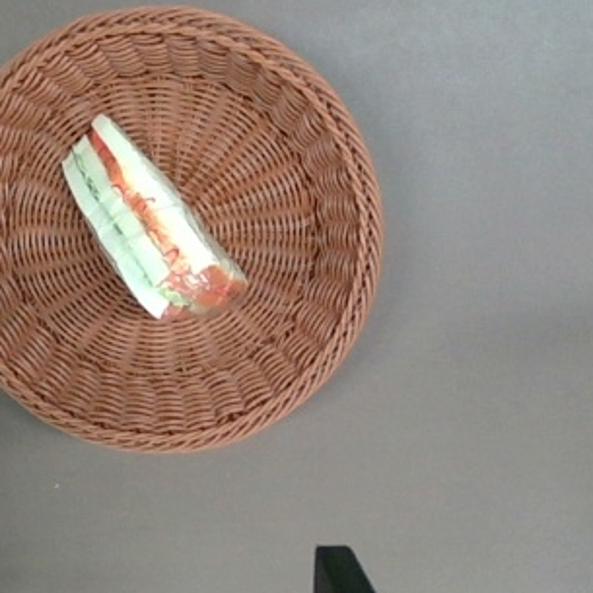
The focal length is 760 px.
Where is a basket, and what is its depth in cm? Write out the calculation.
Position in the image: (259, 310)
Endpoints: (157, 8), (157, 450)
Span in the image = 450 - 8 = 442 px
Actual span ≈ 29.0 cm
Depth = focal length × actual span / span in the image = 760 × 29.0 / 442 = 49.9 cm
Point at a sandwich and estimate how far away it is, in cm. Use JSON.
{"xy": [150, 220], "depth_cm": 44.1}
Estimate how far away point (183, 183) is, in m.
0.521
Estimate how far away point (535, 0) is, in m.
0.514
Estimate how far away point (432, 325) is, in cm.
56.5
